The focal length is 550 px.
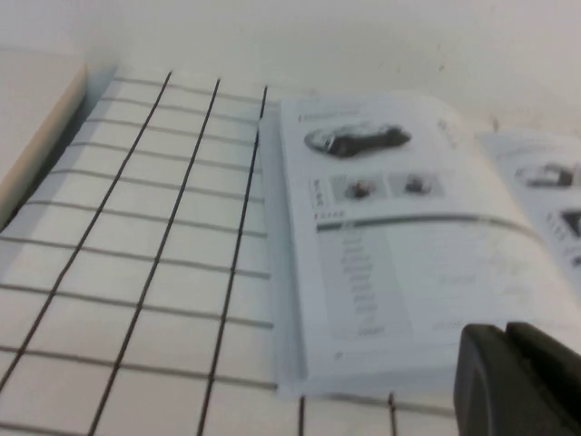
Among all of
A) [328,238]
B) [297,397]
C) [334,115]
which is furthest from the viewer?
[334,115]

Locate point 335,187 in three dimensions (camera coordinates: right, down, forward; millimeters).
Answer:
(37, -29, 424)

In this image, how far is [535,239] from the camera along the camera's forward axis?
406mm

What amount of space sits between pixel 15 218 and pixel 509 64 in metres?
0.48

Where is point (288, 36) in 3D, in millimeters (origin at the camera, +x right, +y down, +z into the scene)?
(1, -186, 543)

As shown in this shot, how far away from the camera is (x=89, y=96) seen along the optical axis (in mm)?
554

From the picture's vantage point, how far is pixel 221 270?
362 mm

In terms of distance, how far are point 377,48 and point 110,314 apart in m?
0.38

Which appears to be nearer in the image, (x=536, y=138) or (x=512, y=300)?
(x=512, y=300)

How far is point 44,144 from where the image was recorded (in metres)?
0.45

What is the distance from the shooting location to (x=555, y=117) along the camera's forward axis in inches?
23.46

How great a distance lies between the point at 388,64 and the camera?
0.56 meters

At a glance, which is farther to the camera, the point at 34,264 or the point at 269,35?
the point at 269,35

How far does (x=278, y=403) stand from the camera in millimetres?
293

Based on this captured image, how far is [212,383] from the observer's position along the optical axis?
295 mm

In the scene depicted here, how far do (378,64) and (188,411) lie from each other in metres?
0.41

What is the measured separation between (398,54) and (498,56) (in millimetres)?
101

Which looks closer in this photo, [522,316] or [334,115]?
[522,316]

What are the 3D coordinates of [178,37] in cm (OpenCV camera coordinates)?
(-10.7, -18.5, 54.4)

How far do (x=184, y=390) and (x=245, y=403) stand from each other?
0.107 feet

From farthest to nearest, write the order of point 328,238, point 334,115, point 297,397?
point 334,115 → point 328,238 → point 297,397

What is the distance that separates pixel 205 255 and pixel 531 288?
0.21 meters

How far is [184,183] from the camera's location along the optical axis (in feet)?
1.41
